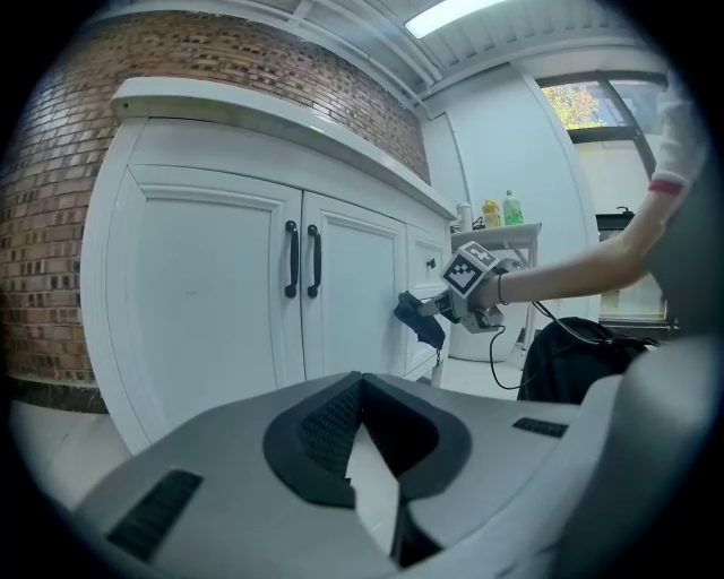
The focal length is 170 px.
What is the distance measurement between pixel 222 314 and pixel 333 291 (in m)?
0.189

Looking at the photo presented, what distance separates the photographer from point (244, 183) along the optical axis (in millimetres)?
209

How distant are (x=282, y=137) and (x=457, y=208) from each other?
1010mm

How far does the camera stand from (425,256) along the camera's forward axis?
21.43 inches

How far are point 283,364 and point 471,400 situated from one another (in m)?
0.275

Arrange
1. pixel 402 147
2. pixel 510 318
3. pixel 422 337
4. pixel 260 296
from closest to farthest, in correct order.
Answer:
pixel 260 296 → pixel 422 337 → pixel 510 318 → pixel 402 147

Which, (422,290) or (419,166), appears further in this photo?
(419,166)

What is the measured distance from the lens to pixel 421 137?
5.122 ft

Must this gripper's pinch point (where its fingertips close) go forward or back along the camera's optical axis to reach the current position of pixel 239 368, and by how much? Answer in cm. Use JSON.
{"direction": "forward", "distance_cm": 10.2}

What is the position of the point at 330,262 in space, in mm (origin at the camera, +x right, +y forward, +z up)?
(-54, 316, 46)

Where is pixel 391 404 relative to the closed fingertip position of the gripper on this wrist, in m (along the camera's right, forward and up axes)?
(0.008, -0.034, -0.006)

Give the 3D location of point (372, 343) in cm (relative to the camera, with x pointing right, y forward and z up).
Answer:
(3.0, 39.2, -13.3)

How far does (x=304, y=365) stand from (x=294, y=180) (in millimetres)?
330

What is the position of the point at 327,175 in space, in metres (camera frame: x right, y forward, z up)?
(-0.064, 0.301, 0.221)

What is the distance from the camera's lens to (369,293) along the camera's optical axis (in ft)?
1.254

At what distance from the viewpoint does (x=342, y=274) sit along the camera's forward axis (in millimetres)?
334

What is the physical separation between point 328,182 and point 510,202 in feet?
3.165

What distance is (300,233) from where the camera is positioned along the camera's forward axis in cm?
27.5

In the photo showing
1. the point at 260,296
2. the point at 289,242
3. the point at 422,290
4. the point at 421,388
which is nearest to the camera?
the point at 421,388

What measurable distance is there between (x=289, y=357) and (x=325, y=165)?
0.367 meters

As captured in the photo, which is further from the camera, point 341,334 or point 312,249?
point 341,334

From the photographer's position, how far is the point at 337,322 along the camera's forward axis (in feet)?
1.075

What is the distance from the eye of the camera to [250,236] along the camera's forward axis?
0.225 meters

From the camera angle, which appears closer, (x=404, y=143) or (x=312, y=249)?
(x=312, y=249)

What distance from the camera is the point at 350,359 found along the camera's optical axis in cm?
34.9

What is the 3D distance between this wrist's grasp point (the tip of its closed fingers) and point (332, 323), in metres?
0.219

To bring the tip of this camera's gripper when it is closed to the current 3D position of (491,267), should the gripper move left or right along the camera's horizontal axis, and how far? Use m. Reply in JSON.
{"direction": "right", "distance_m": 0.207}
